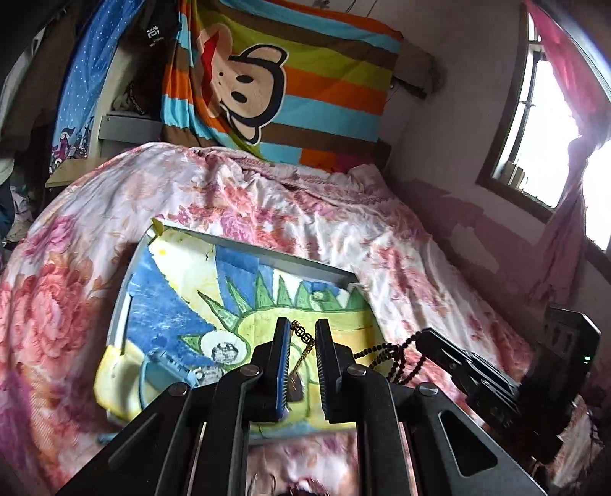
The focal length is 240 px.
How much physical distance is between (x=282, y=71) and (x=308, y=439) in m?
1.614

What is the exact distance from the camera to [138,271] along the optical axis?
0.230 metres

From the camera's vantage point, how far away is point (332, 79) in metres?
1.162

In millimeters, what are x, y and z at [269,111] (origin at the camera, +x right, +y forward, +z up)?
(-197, 1199, 942)

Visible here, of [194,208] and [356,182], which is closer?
[194,208]

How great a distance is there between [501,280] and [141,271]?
4.149 ft

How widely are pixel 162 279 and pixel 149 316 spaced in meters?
0.056

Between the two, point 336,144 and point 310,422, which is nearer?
point 310,422

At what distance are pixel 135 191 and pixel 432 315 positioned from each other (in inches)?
29.92

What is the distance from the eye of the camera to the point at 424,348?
0.163m

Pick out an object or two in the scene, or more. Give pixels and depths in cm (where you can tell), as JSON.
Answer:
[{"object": "window", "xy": [542, 132]}, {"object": "blue watch", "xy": [167, 363], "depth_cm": 16.5}, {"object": "gold chain", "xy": [304, 337]}, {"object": "pink floral cover", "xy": [317, 213]}, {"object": "tray", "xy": [290, 264], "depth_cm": 37.4}, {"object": "striped monkey blanket", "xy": [267, 87], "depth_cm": 110.3}]

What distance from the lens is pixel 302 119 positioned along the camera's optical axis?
1.293 meters

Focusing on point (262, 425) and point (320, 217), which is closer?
point (262, 425)

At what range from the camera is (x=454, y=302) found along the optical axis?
67.6cm

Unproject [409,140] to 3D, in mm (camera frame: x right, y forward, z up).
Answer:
(851, 1521, 987)

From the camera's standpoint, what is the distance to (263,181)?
938 millimetres

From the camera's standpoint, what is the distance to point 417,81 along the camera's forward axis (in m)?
1.255

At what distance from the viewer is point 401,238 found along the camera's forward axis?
1064 mm
